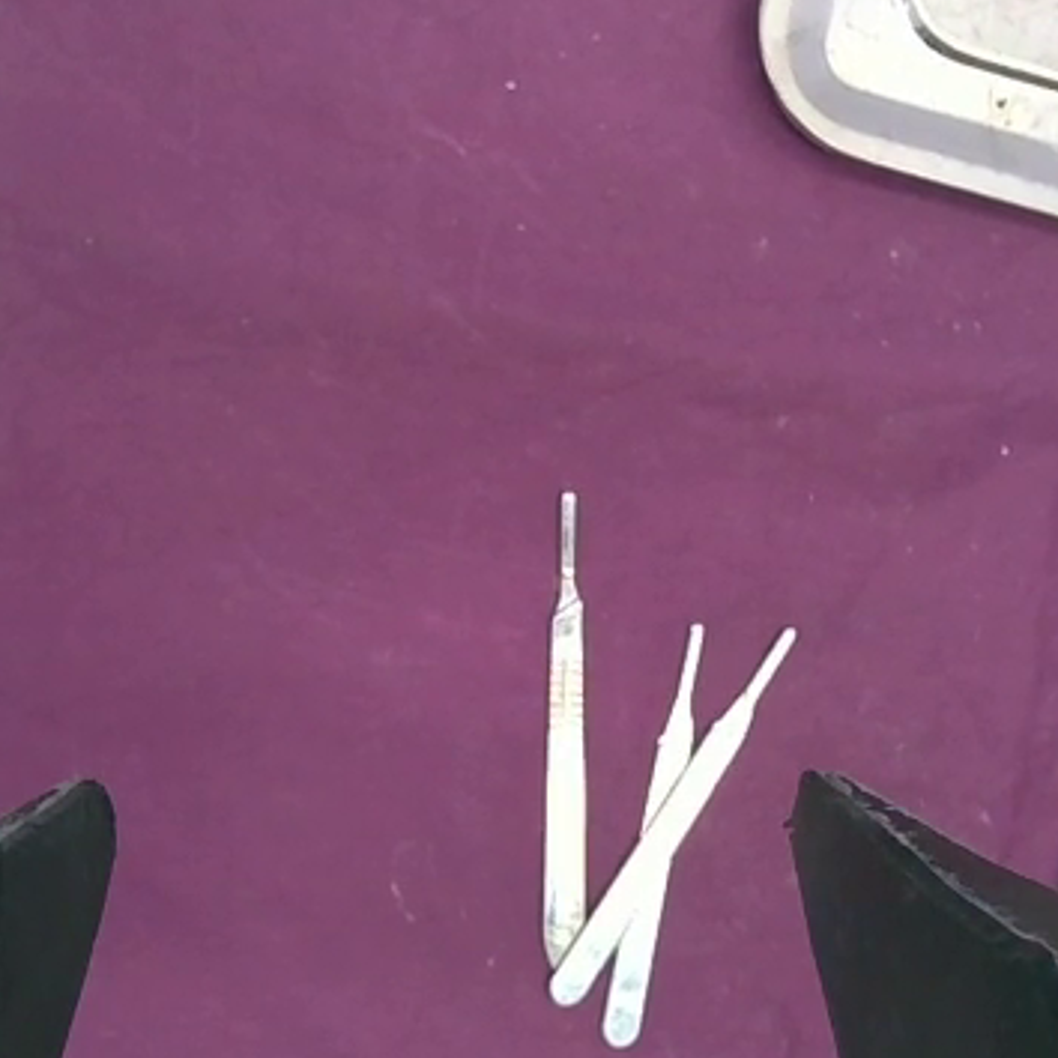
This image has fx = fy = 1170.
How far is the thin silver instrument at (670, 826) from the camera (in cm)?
33.5
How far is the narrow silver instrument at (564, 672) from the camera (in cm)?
33.3
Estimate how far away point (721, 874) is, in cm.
33.5
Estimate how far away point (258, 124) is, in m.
0.30
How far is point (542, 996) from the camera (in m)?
0.33
